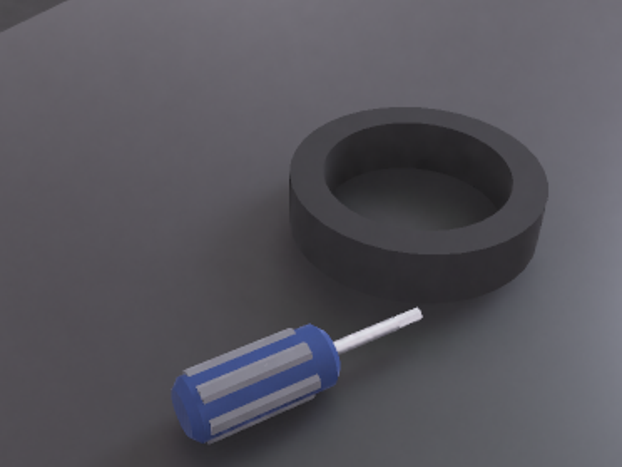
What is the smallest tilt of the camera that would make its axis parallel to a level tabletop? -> about 39°
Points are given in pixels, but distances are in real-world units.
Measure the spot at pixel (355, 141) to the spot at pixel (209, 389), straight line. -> about 15 cm
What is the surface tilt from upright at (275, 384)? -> about 38°
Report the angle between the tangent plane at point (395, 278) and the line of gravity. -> about 0°
